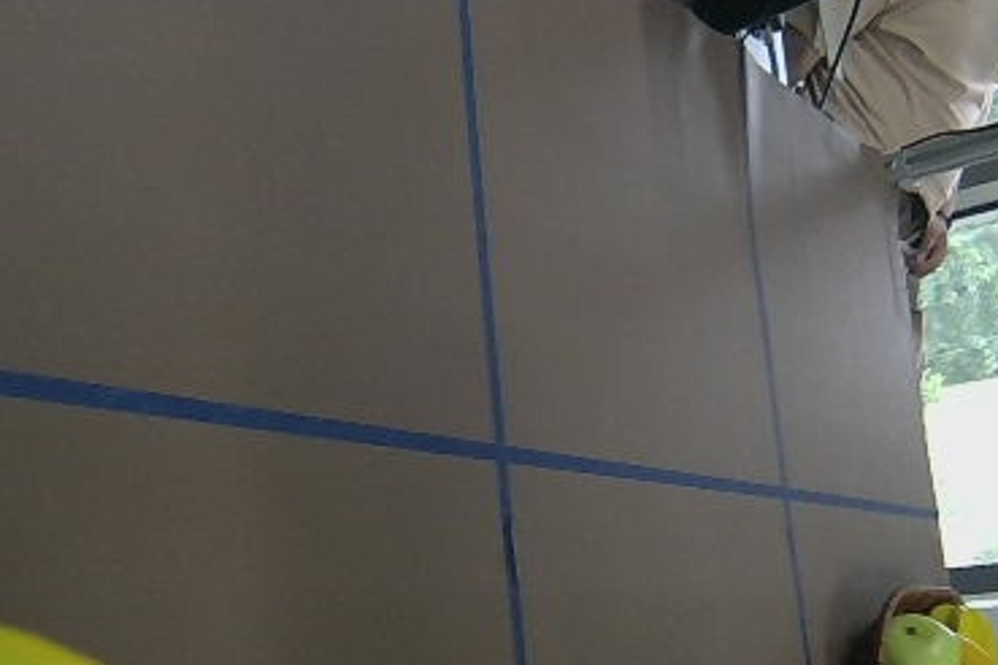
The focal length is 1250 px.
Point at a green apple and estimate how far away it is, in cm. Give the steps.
Position in the image: (920, 650)
Edge pixels: (883, 654), (961, 654)
Size in the image = 961 − 883 = 78 px
Real size ≈ 6.5 cm
Distance from the camera = focal length × real size ÷ size in the image = 1250 × 6.5 ÷ 78 = 104.2 cm
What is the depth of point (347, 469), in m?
0.61
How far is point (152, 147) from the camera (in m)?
0.55
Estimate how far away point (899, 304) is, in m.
1.32
